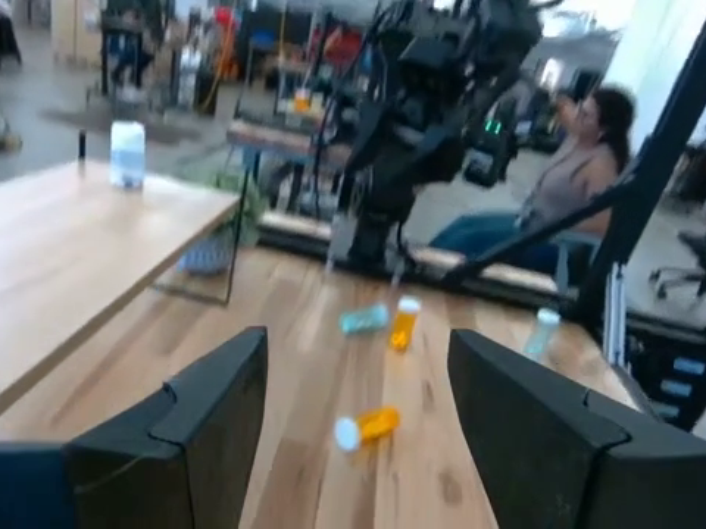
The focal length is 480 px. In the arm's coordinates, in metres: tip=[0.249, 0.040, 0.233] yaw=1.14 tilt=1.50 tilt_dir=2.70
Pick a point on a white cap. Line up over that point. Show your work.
White cap: at (344, 426)
Where the gripper would land: below the picture
Error right in the picture: about 0.052 m
Error up in the picture: about 0.237 m
Picture right, in the arm's axes = (cos(yaw), sin(yaw)) = (cos(1.14), sin(1.14)) = (0.418, 0.909)
Picture up, in the arm's axes = (-sin(yaw), cos(yaw)) = (-0.909, 0.418)
Move = error right * picture right + error up * picture up = 0.052 * (0.418, 0.909) + 0.237 * (-0.909, 0.418) = (-0.194, 0.146) m
Target = tip + move = (0.249, 0.040) + (-0.194, 0.146) = (0.055, 0.186) m
Length of the move = sqrt((-0.194)^2 + 0.146^2) = 0.243 m
Already lined up (within 0.02 m)? 0.243 >= 0.02, so no
